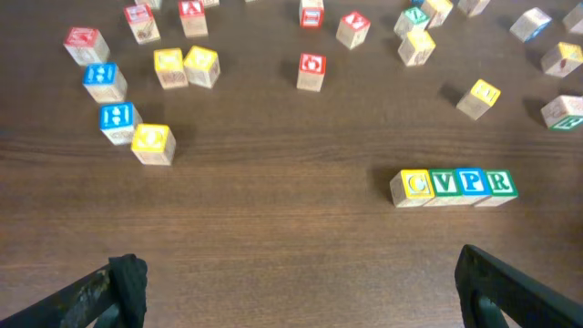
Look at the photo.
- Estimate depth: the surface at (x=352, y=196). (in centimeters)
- I'd estimate 32cm.
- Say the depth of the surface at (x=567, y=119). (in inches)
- About 14in.
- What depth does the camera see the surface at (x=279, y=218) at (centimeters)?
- Somewhere near 30cm.
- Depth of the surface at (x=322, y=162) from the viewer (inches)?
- 13in from the camera.
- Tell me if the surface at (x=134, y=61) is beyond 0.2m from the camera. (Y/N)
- Y
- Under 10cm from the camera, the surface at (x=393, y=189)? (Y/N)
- N
